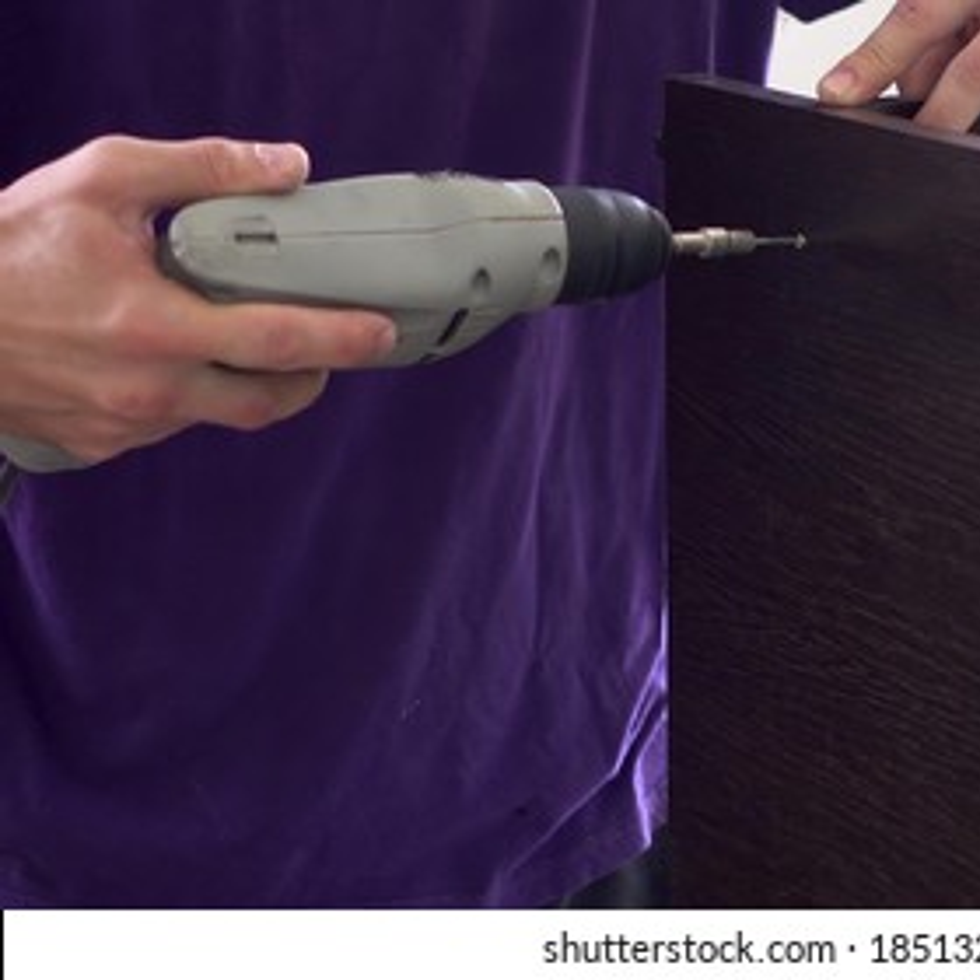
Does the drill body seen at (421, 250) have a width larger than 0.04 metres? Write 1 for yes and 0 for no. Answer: 1
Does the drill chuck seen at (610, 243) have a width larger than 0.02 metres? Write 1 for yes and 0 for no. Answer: 1
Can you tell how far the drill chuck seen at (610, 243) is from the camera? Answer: 113.2 centimetres
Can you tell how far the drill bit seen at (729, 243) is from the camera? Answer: 116.2 centimetres
